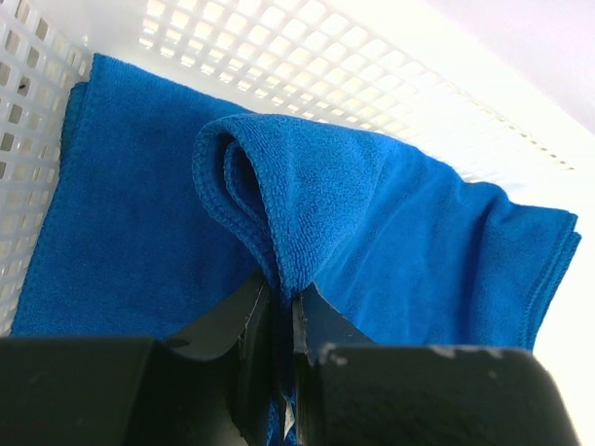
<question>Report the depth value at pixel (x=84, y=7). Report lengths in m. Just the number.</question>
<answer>0.144</answer>
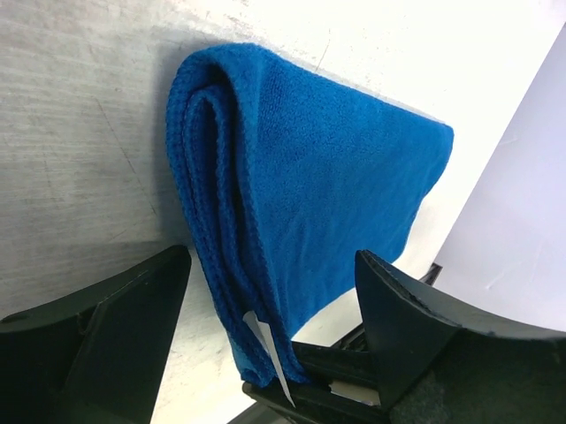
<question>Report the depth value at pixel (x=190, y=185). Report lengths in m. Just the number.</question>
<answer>0.114</answer>
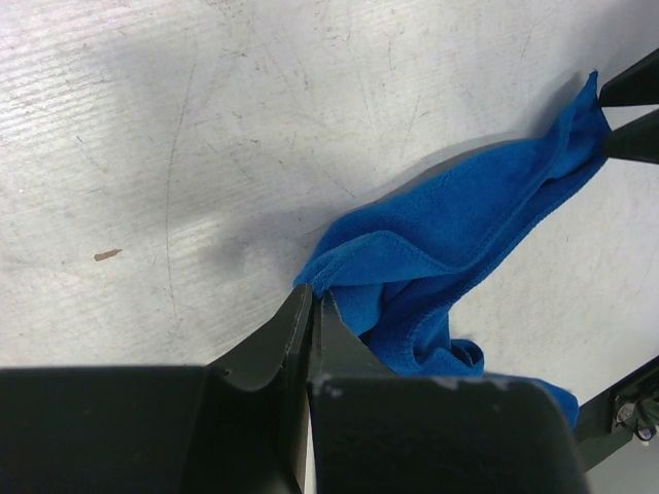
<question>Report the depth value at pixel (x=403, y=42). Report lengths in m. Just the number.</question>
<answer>0.215</answer>
